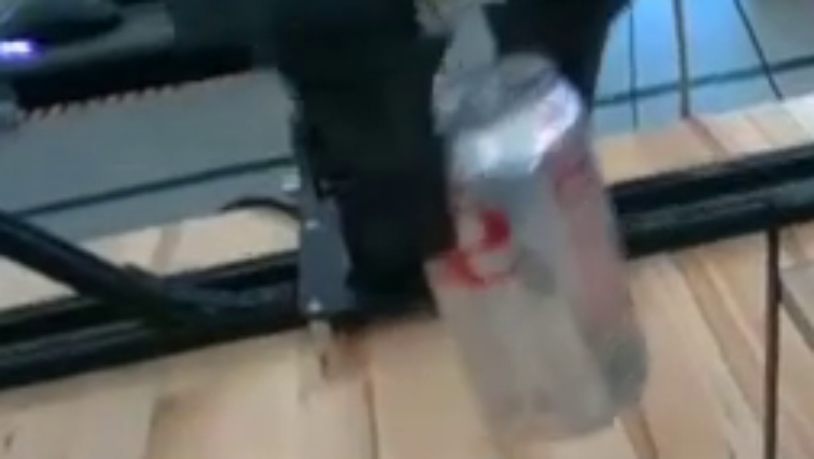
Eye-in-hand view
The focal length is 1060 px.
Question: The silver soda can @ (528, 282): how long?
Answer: 0.131 m

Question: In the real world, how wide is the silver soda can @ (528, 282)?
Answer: 0.063 m

